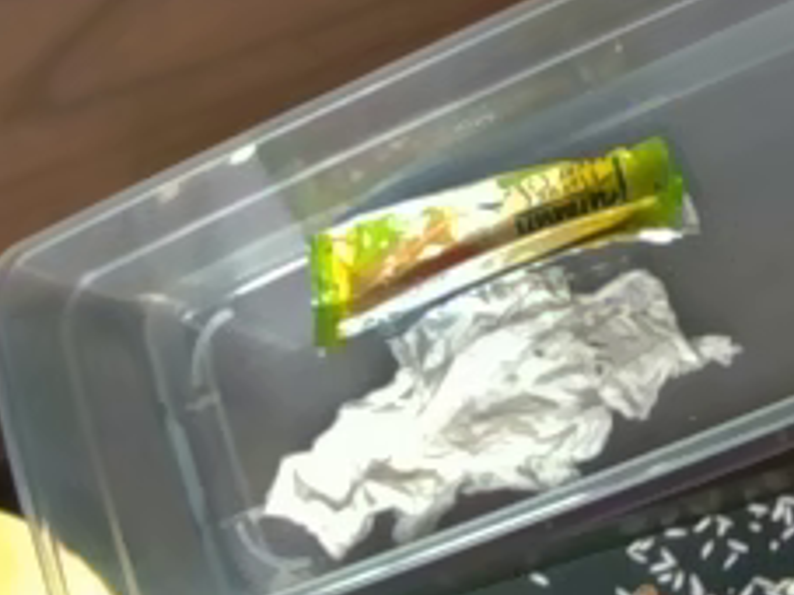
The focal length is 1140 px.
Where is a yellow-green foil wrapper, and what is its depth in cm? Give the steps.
Pixel: (424, 246)
Edge pixels: (312, 292), (678, 172)
Size in pixels = sqrt((678 - 312)**2 + (292 - 172)**2) = 385 px
Physical size ~ 13.3 cm
Depth = focal length * physical size / size in pixels = 1140 * 13.3 / 385 = 39.4 cm
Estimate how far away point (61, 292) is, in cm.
37.1
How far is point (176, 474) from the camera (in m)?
0.415
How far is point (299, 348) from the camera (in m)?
0.420
